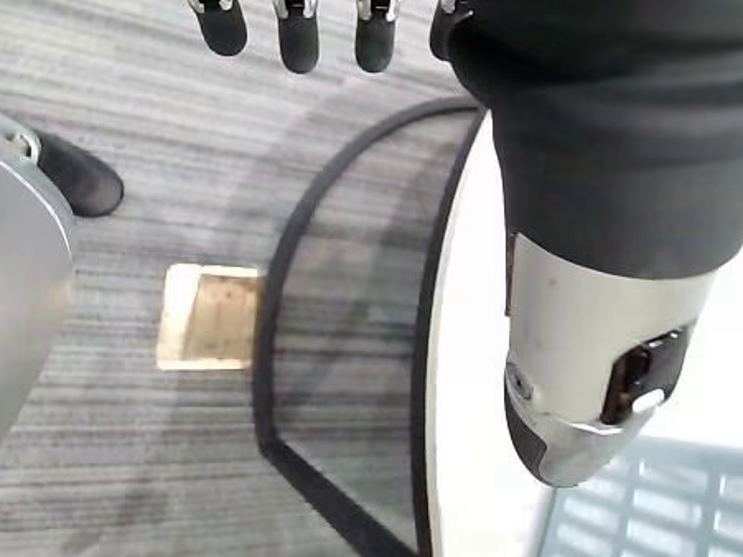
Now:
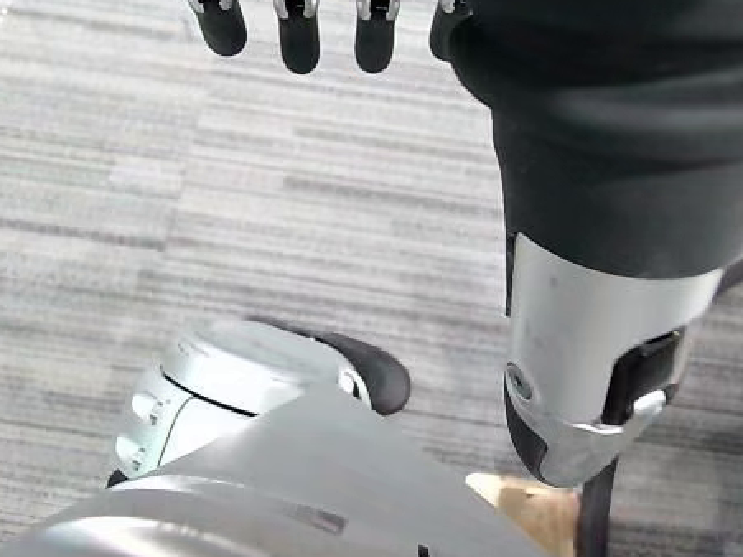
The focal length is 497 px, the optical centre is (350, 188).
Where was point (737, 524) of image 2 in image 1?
[385, 295]
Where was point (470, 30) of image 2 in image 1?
on the gripper
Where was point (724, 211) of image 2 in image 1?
on the gripper
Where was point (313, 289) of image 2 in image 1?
[19, 104]
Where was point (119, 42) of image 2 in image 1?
out of view
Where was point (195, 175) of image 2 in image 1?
out of view
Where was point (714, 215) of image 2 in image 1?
on the gripper
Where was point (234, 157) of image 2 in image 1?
out of view
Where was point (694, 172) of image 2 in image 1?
on the gripper
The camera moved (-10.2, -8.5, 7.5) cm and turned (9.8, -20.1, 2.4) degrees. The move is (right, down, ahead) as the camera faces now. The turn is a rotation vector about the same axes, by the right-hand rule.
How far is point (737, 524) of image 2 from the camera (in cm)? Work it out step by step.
Same point in image 1: (385, 295)
Lens distortion: small
Without the rotation = (385, 295) rotated by (-9.8, 20.1, -2.4) degrees = (588, 399)
Disparity in x = 588 - 737 = -149 px
Pixels from centre = 588 - 350 = 238 px
Depth = (focal length * move right - pixels from centre * move ahead) / disparity = (497 * (-10.2) - 238 * 7.5) / (-149) = (-5069.4 - 1785) / (-149) = -6854.4 / (-149) = 46.0 cm
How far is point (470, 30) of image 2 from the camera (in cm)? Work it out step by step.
Same point in image 1: it moves with the camera, so can't triangulate
Depth ~ 7.5 cm
